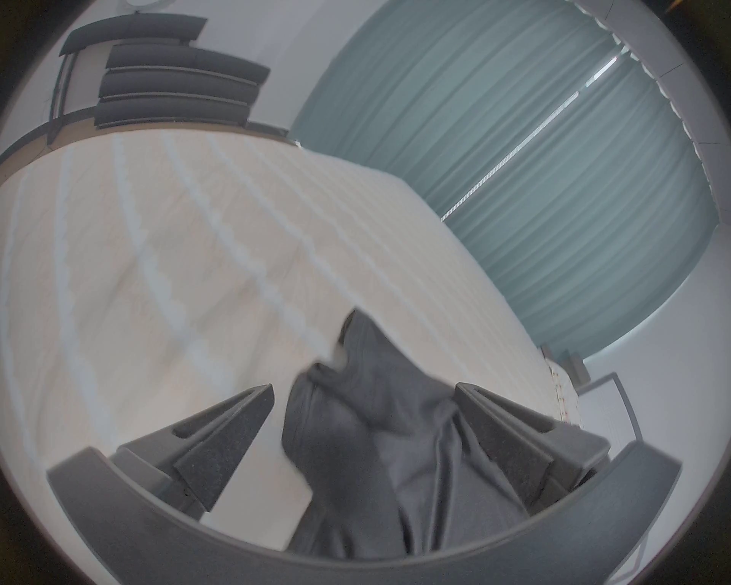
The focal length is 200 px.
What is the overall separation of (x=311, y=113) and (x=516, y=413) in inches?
85.99

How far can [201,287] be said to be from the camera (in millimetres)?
123

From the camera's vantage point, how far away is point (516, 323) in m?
0.848

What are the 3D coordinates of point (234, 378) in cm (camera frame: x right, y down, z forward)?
(-8.4, 5.6, 10.7)

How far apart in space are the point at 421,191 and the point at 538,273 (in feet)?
3.319

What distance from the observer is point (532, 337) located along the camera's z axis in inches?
49.54

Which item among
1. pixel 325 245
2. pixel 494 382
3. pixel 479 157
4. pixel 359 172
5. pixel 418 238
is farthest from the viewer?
pixel 479 157

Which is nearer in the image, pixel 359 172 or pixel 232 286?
pixel 232 286

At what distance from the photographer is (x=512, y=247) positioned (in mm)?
1126

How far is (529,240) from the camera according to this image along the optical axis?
1.052 m

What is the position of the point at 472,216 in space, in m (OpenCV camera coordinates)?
(0.724, -0.511, 1.183)

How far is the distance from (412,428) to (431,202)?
1423 millimetres

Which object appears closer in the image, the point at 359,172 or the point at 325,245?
the point at 325,245

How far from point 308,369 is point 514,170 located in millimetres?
1508

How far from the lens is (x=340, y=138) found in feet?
4.489

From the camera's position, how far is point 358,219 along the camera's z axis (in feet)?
1.152

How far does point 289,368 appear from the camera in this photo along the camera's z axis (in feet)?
0.443

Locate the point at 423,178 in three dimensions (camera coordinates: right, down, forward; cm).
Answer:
(41.2, -79.2, 123.3)

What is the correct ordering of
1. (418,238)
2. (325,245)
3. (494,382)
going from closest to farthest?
(325,245), (494,382), (418,238)

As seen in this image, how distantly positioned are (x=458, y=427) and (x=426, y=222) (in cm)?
69.6

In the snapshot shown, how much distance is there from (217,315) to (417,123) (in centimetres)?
159.6

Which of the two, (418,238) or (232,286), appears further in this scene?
(418,238)

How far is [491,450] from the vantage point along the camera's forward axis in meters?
0.057
